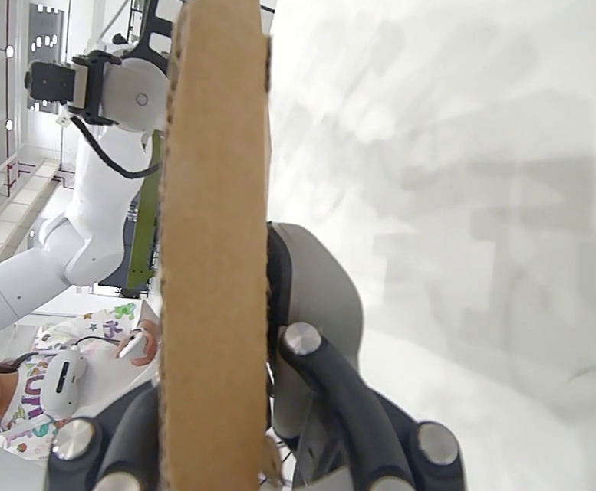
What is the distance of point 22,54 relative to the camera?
5251mm

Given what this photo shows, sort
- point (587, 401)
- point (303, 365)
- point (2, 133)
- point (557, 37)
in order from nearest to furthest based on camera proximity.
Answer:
point (303, 365) < point (587, 401) < point (557, 37) < point (2, 133)

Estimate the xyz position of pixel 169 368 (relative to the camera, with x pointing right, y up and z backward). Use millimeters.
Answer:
(-22, -20, -60)

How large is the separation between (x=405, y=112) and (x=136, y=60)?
22.2cm

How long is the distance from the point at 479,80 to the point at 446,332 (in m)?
0.159

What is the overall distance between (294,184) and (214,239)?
1.359 feet

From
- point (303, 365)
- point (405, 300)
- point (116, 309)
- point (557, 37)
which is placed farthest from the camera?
point (116, 309)

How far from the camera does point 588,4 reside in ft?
0.556

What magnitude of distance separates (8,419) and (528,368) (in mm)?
1010

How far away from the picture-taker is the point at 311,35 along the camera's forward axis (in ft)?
1.488

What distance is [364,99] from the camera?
343 millimetres

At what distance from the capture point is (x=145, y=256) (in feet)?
3.589

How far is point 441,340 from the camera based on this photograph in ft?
0.785

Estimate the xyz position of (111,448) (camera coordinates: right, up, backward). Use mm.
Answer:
(-34, -37, -62)

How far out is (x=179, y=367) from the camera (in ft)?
0.199

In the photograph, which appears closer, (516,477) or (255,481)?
(255,481)

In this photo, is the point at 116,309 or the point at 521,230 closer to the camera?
the point at 521,230

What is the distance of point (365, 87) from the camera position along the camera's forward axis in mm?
342

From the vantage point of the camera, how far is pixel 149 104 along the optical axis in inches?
10.34

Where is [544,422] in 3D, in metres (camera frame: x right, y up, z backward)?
(0.119, -0.085, -0.175)

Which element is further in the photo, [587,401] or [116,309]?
[116,309]

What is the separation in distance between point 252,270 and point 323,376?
0.098ft

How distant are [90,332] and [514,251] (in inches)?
39.07
